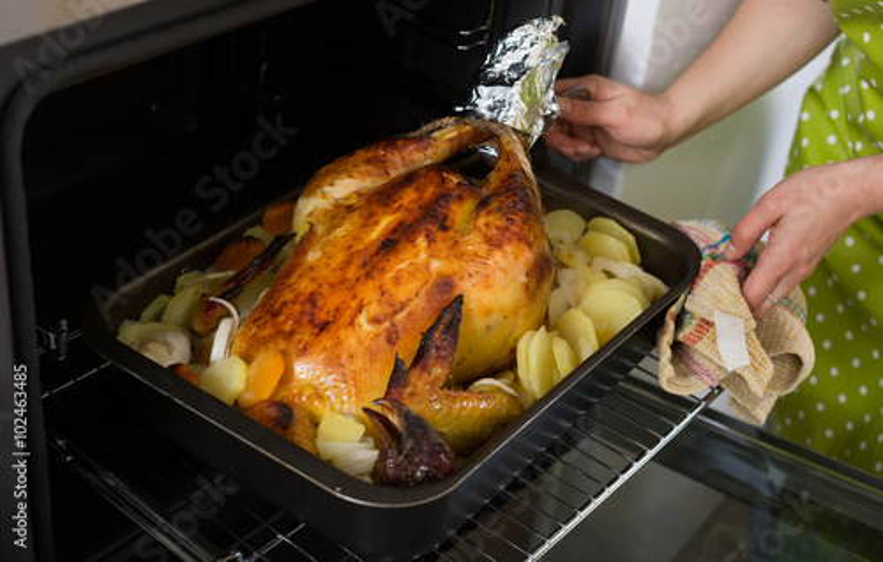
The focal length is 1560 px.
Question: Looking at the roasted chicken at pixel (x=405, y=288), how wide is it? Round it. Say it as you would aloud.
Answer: twenty-one centimetres

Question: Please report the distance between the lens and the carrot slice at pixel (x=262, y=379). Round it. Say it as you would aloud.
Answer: one hundred twenty-one centimetres

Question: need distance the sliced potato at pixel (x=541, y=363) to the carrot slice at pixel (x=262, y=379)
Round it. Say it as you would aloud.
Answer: twenty-three centimetres

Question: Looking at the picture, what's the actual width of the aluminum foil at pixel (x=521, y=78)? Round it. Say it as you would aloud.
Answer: seven centimetres

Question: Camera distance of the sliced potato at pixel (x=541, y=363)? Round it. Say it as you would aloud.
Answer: one hundred twenty-eight centimetres

